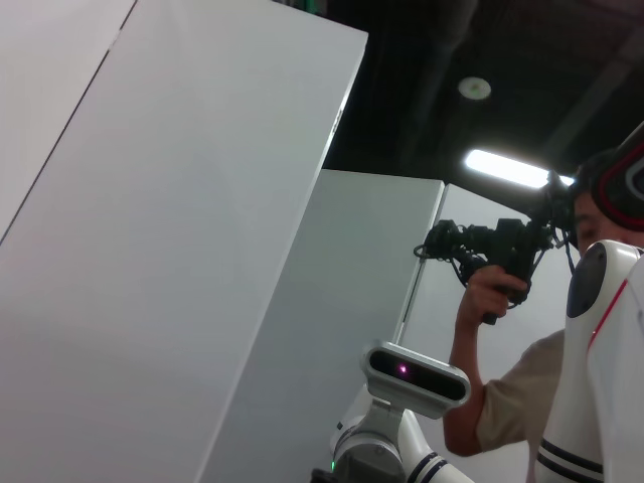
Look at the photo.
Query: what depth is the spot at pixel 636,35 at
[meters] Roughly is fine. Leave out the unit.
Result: 3.1
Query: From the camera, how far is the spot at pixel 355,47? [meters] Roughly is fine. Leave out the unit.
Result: 1.1
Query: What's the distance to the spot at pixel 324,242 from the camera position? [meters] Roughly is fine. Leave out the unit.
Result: 1.6
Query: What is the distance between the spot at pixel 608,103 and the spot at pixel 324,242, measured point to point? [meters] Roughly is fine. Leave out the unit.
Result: 2.8
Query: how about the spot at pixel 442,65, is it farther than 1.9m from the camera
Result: yes
